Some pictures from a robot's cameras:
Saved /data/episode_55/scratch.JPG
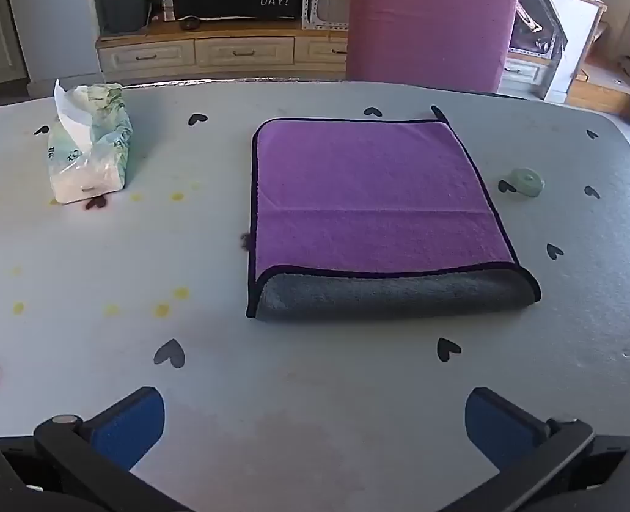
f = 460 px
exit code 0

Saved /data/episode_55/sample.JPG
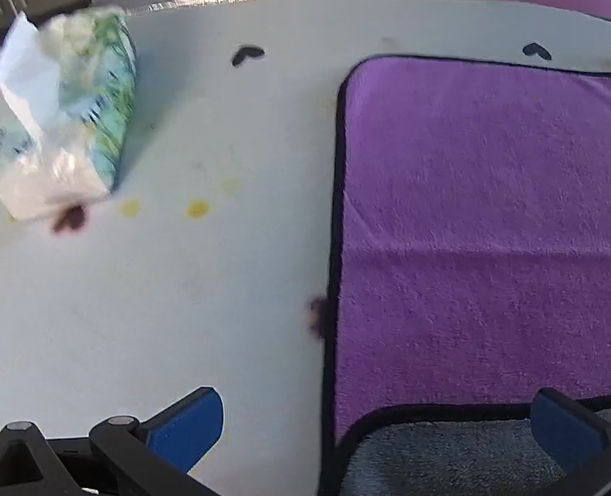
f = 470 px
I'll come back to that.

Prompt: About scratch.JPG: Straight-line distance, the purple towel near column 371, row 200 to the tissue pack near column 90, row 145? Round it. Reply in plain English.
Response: Straight-line distance, the purple towel near column 371, row 200 to the tissue pack near column 90, row 145: 33 cm.

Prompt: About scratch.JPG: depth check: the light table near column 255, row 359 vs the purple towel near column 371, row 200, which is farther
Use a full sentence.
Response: Between the purple towel near column 371, row 200 and the light table near column 255, row 359, the one that lies farther from the camera is the purple towel.

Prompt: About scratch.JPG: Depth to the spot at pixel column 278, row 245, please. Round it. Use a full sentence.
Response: The spot at pixel column 278, row 245 is at a depth of 46 cm.

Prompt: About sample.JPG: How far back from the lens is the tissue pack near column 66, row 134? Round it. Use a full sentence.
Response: The picture puts the tissue pack near column 66, row 134 at a depth of 27 cm.

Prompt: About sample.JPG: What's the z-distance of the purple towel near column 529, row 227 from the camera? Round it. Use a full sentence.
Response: The purple towel near column 529, row 227 has a depth from the camera of 26 cm.

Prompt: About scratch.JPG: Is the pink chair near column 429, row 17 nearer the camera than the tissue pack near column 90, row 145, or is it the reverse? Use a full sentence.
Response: Checking the pink chair near column 429, row 17 against the tissue pack near column 90, row 145, the one with less depth is the tissue pack.

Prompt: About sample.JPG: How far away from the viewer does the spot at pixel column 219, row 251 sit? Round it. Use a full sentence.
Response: The depth of the spot at pixel column 219, row 251 is 28 cm.

